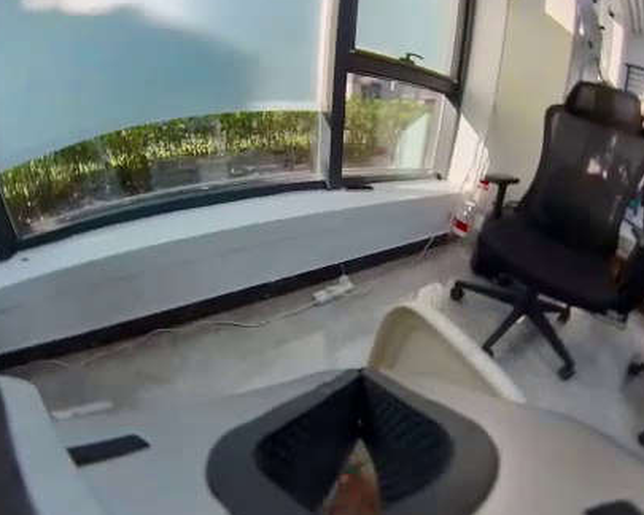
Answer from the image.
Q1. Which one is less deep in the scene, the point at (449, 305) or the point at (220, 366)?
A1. The point at (220, 366).

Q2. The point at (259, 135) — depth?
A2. 108.8 centimetres.

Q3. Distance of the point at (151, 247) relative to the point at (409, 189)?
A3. 127.3 centimetres.

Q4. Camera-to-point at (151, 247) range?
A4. 76.7 centimetres.

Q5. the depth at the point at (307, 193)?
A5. 118.9 centimetres.

